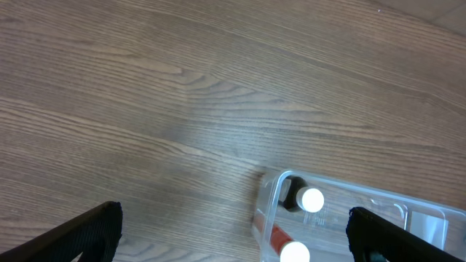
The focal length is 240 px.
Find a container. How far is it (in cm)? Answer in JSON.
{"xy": [429, 219], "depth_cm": 40.9}
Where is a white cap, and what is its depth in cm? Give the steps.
Location: (309, 196)
Opposite edges: (296, 199), (323, 199)
Apparent span = 323 - 296 = 27 px
True span ≈ 3.3 cm
Distance from the camera = focal length · true span / apparent span = 240 · 3.3 / 27 = 29.3 cm
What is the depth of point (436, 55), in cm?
49.6
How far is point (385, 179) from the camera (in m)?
0.449
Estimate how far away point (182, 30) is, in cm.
40.4
